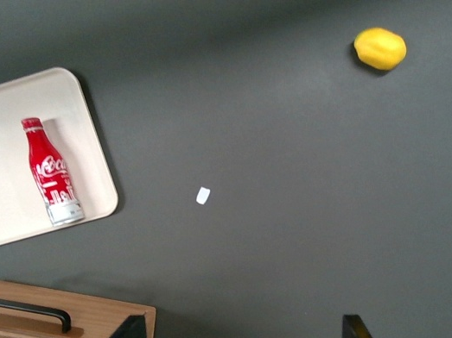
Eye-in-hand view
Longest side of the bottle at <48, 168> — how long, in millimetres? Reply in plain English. Maybe 187 millimeters.
